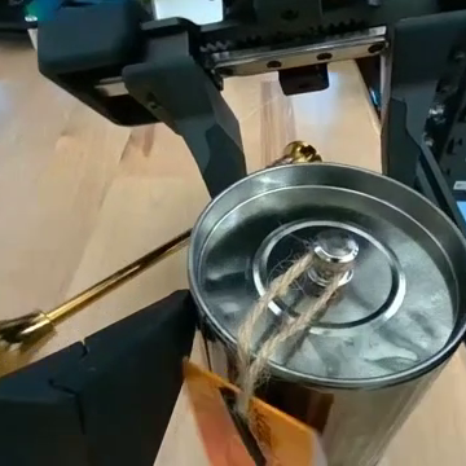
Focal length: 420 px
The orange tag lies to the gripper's left.
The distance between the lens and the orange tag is 0.091 m.
